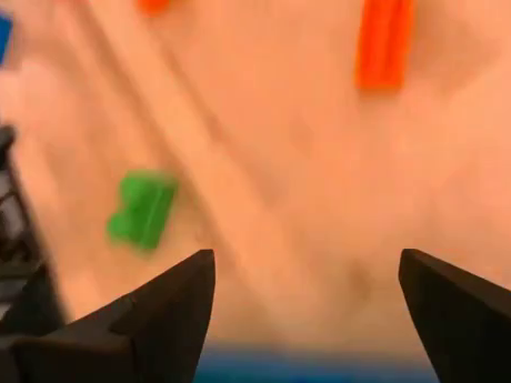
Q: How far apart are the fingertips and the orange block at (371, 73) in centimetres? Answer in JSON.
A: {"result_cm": 18.0}
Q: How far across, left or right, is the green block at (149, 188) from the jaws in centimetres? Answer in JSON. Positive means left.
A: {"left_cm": 11.4}
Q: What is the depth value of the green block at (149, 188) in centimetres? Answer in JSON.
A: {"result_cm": 30.0}
